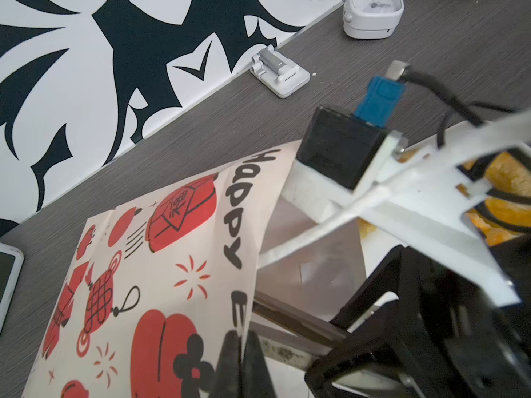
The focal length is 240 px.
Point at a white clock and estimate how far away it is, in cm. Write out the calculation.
Location: (372, 16)
Endpoints: (343, 19), (399, 19)
Apparent size = 399 - 343 = 56 px
Physical size ≈ 9.2 cm
Depth = focal length · physical size / apparent size = 240 · 9.2 / 56 = 39.4 cm
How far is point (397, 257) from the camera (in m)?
0.139
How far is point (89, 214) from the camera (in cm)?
41.2
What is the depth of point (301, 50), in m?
0.474
